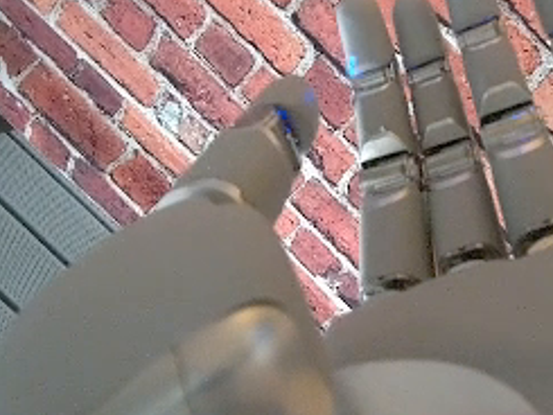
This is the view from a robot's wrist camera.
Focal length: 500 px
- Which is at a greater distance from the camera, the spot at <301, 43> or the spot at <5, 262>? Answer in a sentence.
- For the spot at <301, 43> versus the spot at <5, 262>, the deeper object is the spot at <5, 262>.
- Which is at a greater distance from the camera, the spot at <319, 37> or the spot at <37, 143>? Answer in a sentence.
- For the spot at <319, 37> versus the spot at <37, 143>, the deeper object is the spot at <37, 143>.
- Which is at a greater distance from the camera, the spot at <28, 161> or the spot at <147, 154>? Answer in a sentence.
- For the spot at <28, 161> versus the spot at <147, 154>, the deeper object is the spot at <28, 161>.
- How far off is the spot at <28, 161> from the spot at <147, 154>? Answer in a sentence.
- Taking depth into account, the spot at <147, 154> and the spot at <28, 161> are 103.2 centimeters apart.
